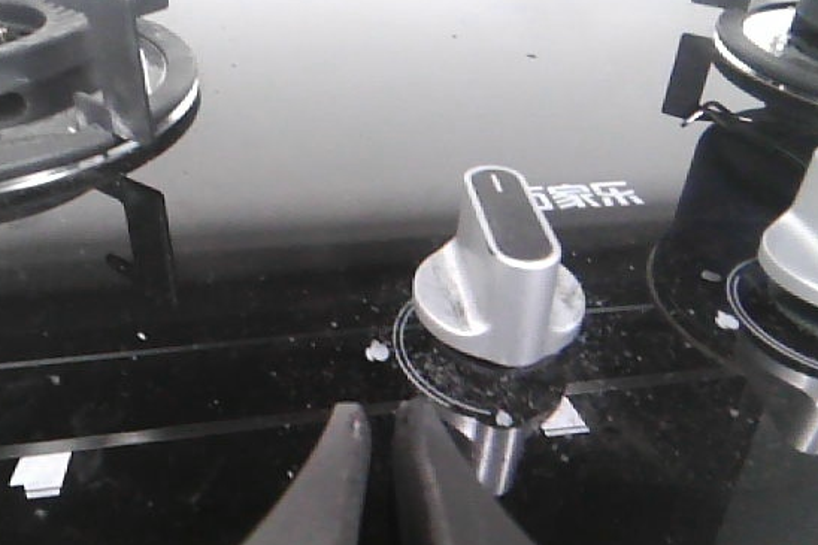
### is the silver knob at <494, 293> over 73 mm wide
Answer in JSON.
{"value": false}

